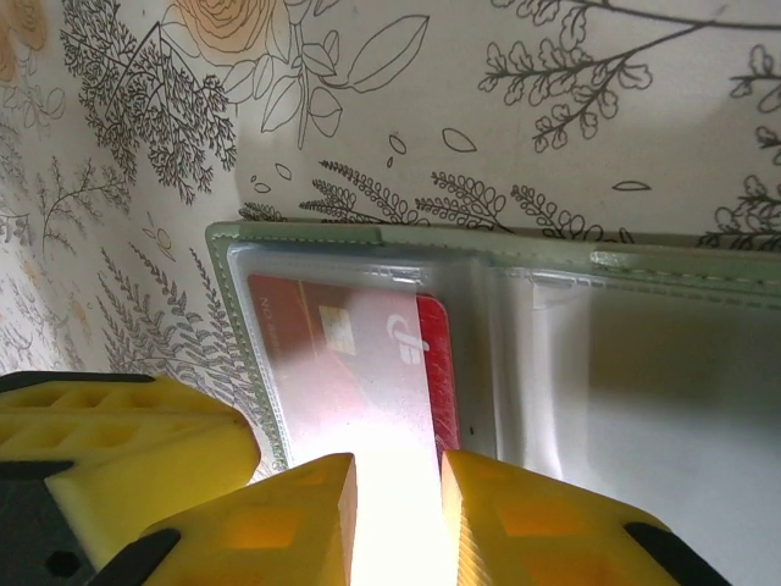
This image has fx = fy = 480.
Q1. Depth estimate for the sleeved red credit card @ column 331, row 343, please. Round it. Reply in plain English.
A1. 4 in, roughly.

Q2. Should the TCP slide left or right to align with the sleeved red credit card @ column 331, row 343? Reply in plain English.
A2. Left, I think.

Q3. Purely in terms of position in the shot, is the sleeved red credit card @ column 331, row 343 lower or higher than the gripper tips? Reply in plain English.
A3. In the shot, the sleeved red credit card @ column 331, row 343 appears higher than the gripper tips.

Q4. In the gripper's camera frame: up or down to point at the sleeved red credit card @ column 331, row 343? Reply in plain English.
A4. Up.

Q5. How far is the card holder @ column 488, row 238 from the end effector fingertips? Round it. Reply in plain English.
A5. Something like 2 in.

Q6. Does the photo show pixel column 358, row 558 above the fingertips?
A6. No.

